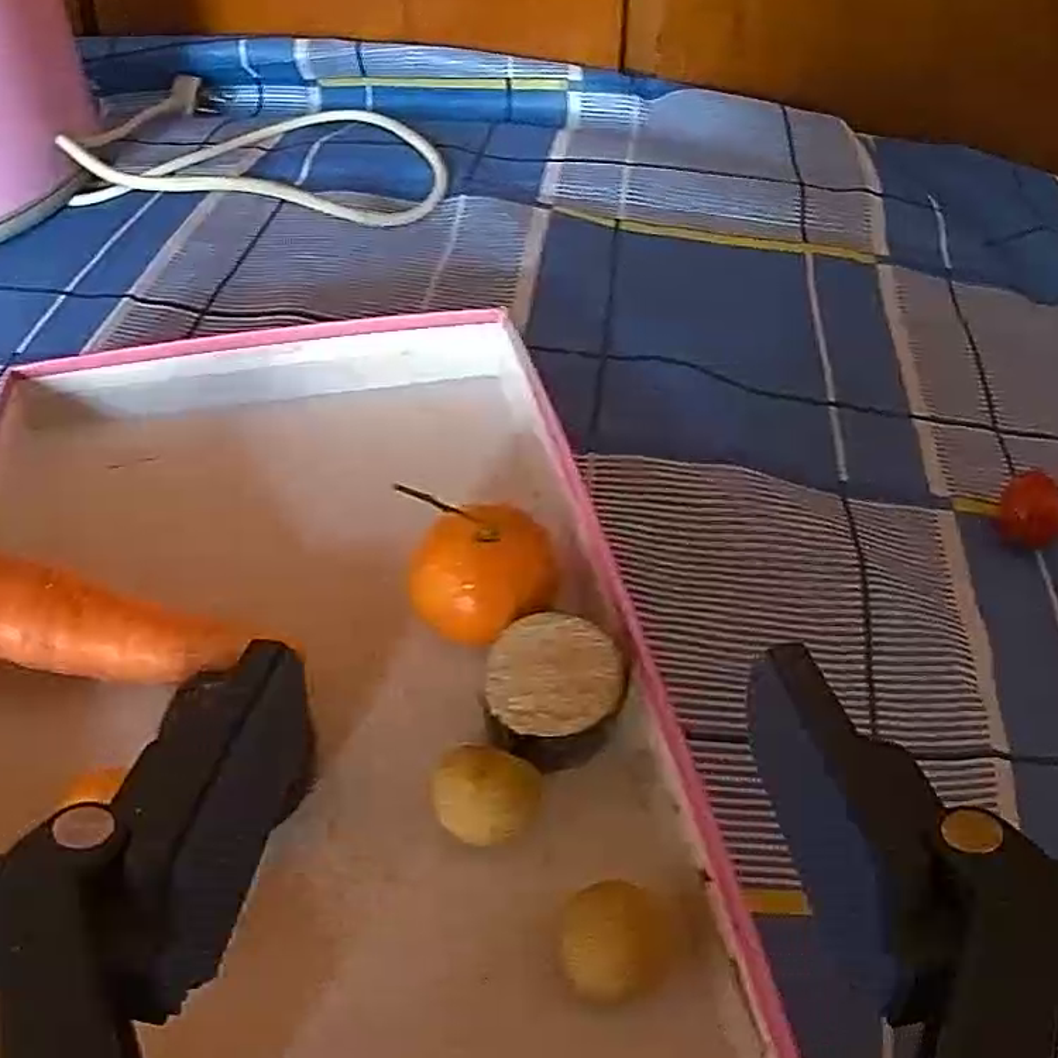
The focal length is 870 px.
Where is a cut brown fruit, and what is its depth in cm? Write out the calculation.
Location: (556, 689)
Edge pixels: (486, 656), (614, 720)
Size in the image = sqrt((614 - 486)^2 + (720 - 656)^2) = 143 px
True size ≈ 3.5 cm
Distance = focal length * true size / size in the image = 870 * 3.5 / 143 = 21.3 cm
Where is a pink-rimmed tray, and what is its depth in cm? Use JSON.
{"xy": [680, 756], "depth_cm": 19.0}
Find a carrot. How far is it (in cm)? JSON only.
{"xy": [67, 618], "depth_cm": 20.1}
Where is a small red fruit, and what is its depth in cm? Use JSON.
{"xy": [1033, 505], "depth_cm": 27.5}
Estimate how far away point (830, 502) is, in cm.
29.5
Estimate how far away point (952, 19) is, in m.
0.460
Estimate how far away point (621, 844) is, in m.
0.200
